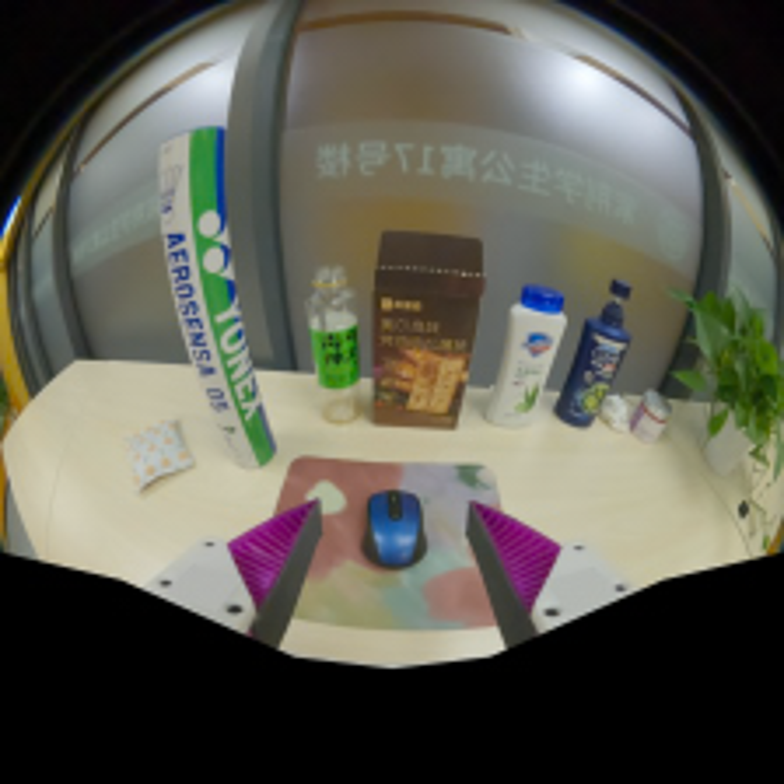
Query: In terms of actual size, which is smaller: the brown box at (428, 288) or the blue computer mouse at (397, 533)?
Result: The blue computer mouse.
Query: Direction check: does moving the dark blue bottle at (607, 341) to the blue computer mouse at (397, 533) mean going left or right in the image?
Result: Left.
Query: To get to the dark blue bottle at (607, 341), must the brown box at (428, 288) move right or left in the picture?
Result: Right.
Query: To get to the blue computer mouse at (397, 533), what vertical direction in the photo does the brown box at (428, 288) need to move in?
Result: Down.
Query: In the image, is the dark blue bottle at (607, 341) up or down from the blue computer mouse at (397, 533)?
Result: Up.
